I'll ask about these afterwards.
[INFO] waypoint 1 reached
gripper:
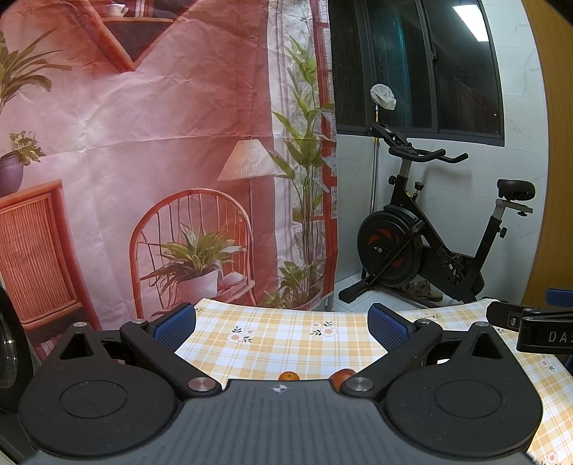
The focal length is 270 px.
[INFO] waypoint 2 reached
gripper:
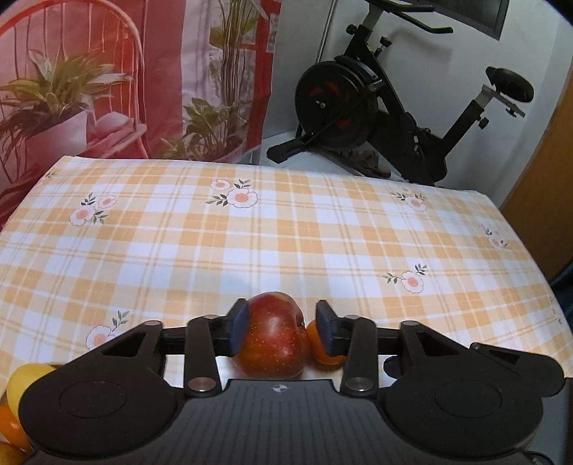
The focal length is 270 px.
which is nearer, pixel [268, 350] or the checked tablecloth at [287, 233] pixel [268, 350]
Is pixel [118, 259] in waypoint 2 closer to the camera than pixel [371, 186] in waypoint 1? yes
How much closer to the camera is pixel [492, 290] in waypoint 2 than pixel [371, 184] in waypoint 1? 148.2 cm
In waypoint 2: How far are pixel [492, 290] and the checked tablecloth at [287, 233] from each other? 29.6 cm
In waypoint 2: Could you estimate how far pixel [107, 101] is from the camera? 40.2 cm
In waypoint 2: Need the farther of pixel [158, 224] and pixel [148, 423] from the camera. pixel [158, 224]
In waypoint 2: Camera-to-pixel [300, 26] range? 104.8 cm
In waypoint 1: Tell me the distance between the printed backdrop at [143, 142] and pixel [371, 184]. 155.5 cm
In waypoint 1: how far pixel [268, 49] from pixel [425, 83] 129.2 cm
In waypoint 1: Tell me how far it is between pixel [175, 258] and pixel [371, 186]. 147.0 cm
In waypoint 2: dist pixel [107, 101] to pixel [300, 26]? 114.9 cm
